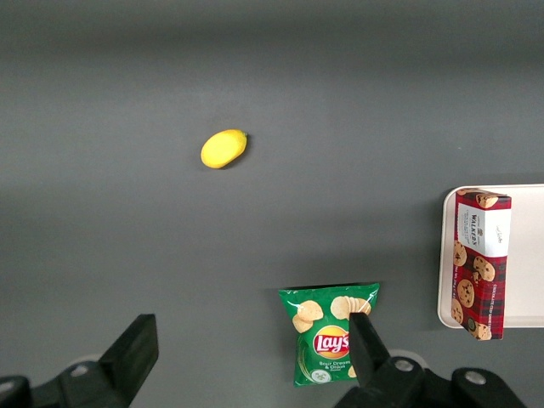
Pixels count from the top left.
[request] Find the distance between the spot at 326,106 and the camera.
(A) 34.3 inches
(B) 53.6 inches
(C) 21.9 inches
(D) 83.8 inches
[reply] (C) 21.9 inches
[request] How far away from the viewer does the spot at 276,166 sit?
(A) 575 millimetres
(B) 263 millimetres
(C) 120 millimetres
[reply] (A) 575 millimetres
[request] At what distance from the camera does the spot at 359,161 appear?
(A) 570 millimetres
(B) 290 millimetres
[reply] (A) 570 millimetres
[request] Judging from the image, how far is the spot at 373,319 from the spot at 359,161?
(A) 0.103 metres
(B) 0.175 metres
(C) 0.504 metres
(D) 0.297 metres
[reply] (D) 0.297 metres
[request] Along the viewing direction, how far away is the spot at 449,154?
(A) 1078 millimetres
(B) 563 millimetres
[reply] (B) 563 millimetres
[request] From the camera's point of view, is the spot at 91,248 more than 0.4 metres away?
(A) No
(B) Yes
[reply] (B) Yes
